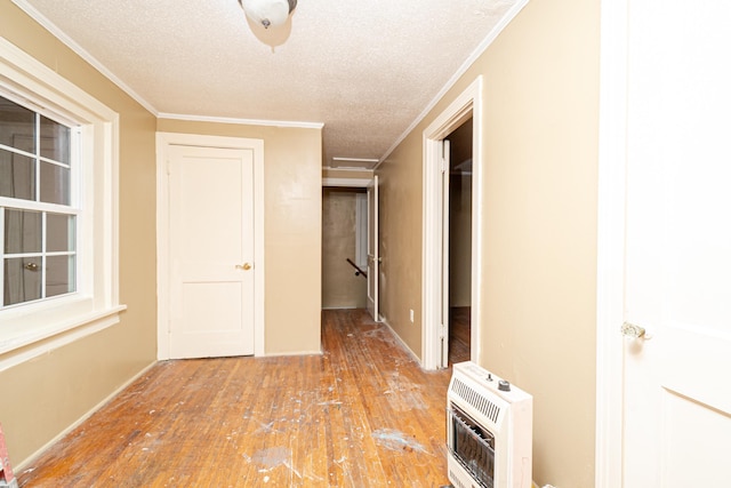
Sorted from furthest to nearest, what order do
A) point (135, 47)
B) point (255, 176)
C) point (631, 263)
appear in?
point (255, 176) > point (135, 47) > point (631, 263)

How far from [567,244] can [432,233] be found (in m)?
1.55

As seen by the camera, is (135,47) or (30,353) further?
(135,47)

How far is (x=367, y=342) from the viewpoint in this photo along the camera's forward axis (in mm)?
3711

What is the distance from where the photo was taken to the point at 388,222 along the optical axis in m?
4.14

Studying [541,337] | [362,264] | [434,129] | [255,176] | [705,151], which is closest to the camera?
[705,151]

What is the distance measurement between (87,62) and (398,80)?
6.80ft

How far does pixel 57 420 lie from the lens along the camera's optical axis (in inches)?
72.0

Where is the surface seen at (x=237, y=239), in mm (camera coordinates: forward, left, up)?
(3143, 1282, 46)

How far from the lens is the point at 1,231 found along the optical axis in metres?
1.59

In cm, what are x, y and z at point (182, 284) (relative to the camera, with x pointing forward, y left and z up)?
(306, 178, -39)

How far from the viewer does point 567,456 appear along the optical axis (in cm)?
126

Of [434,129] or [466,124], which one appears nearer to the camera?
[434,129]

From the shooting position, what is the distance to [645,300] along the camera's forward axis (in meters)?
1.01

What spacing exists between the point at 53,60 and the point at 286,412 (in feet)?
8.33

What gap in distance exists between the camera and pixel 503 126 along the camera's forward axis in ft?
5.44

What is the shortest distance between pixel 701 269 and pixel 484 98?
1349 millimetres

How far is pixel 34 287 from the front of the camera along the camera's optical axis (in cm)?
181

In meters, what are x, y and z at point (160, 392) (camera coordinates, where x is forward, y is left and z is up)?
(2.43, 1.58, -1.15)

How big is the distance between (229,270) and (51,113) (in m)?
1.70

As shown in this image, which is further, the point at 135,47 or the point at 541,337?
the point at 135,47

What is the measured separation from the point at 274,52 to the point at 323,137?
171cm

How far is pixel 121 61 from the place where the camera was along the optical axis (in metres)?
2.11
